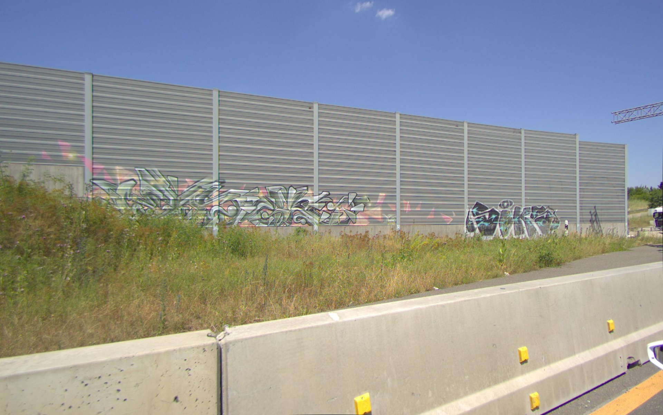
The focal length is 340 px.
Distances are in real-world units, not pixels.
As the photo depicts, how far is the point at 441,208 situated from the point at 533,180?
252 inches

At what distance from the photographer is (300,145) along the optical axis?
14.1 metres

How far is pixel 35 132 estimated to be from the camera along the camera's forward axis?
1077 cm

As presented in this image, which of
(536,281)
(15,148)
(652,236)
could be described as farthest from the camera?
(652,236)

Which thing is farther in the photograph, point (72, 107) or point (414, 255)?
point (72, 107)

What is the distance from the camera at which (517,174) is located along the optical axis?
18664 millimetres

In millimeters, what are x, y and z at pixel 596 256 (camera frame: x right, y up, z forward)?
(9219, -1569, 11964)

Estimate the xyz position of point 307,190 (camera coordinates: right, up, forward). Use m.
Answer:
(-1.11, 0.78, 14.17)

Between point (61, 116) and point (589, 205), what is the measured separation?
2592 centimetres

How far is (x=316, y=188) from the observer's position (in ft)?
46.9

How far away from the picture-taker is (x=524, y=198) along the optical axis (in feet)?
61.8

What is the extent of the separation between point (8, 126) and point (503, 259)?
601 inches

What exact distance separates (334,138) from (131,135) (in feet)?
25.0

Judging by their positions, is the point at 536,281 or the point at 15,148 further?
the point at 15,148

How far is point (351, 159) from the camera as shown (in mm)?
14913

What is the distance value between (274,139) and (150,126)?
14.4 ft

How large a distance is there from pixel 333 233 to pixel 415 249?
136 inches

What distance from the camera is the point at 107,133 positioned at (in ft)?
37.7

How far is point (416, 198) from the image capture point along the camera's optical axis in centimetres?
1618

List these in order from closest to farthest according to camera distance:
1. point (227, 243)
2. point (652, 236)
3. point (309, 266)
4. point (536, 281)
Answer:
point (309, 266), point (536, 281), point (227, 243), point (652, 236)

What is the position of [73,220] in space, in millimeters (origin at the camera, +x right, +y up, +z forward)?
(-5521, -205, 7194)

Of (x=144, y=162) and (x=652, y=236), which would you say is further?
(x=652, y=236)

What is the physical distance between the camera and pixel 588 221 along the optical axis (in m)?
20.3
